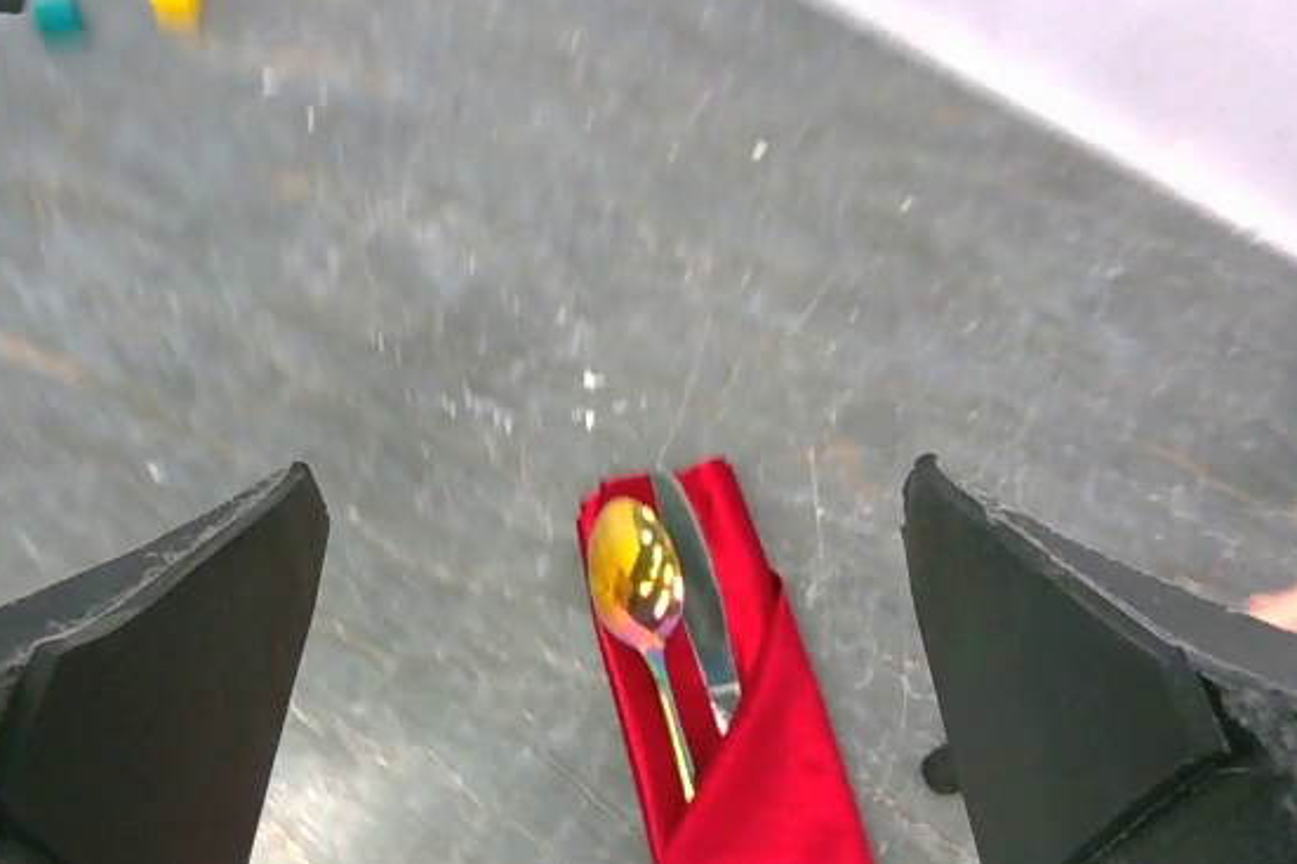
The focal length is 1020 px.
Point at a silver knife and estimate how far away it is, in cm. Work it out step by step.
Pixel: (674, 504)
Opposite edges: (669, 473), (730, 722)
Apparent span = √((730 − 669)² + (722 − 473)²) = 256 px
Real span ≈ 12.5 cm
Distance from the camera = focal length × real span ÷ apparent span = 1020 × 12.5 ÷ 256 = 49.8 cm
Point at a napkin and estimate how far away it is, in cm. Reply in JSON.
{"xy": [763, 851], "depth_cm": 40.4}
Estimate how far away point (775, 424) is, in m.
0.54
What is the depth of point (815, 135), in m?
0.66
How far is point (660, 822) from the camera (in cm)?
41.6
